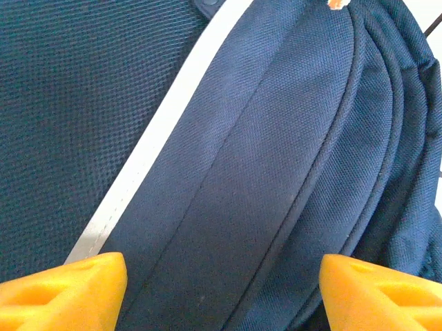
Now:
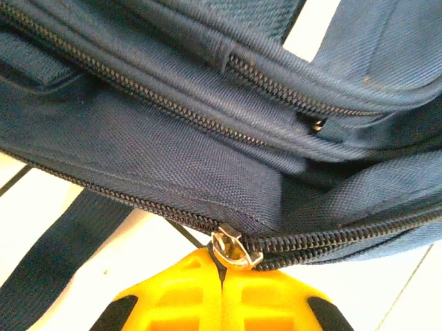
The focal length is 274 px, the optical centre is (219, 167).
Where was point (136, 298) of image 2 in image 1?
on the gripper
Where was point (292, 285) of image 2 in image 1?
on the gripper
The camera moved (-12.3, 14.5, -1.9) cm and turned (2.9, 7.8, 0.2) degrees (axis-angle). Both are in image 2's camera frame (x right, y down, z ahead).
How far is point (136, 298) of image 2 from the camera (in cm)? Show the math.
In image 1: it moves with the camera, so can't triangulate
Depth ≈ 6.3 cm
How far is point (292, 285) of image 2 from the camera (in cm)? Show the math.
In image 1: it moves with the camera, so can't triangulate
Depth ≈ 6.9 cm
